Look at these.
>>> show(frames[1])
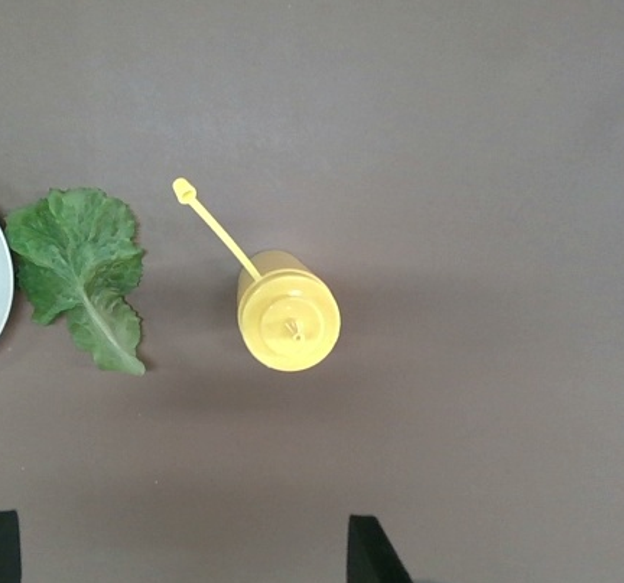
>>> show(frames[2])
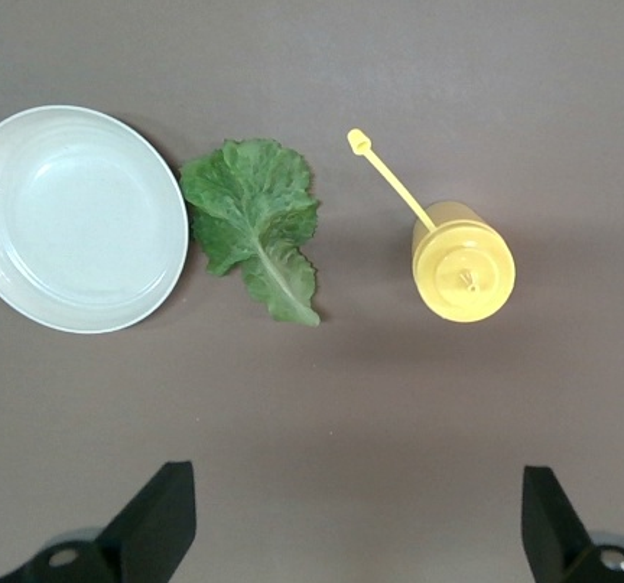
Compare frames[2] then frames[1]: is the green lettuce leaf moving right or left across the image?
Left
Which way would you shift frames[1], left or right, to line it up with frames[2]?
Right
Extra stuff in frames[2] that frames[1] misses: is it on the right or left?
Left
